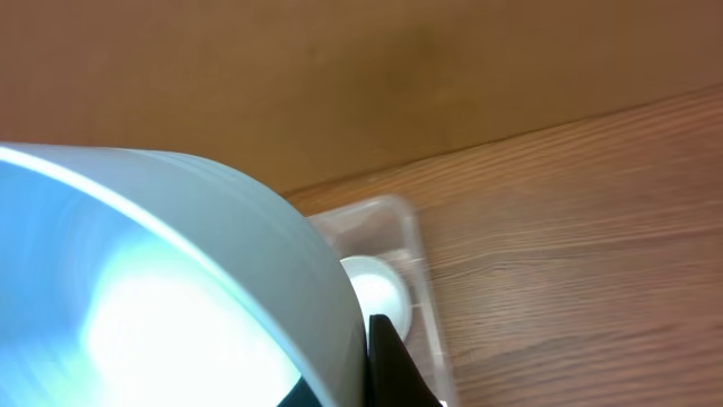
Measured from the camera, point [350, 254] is 0.45m away.
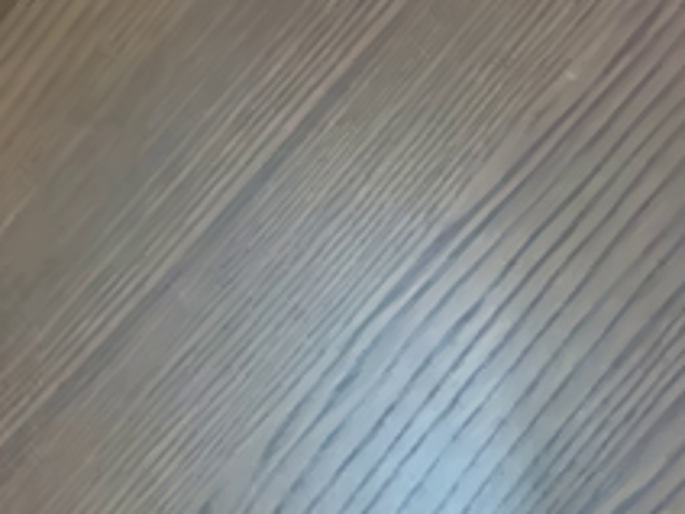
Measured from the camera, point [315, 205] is 0.49m away.
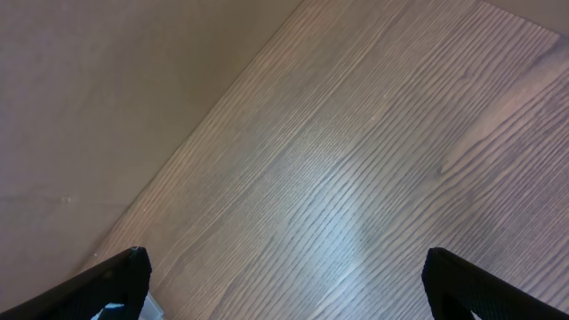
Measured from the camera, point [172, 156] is 0.57m away.
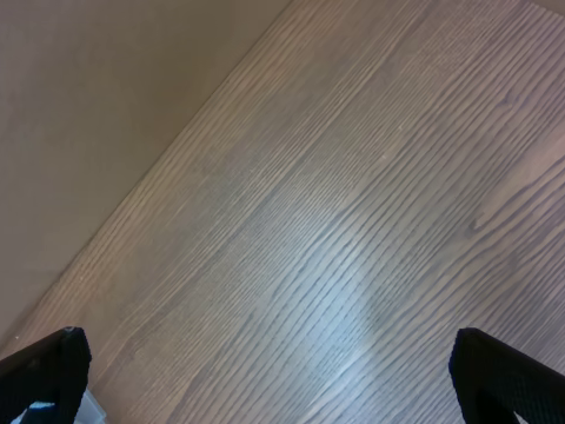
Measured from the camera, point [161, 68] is 0.45m away.
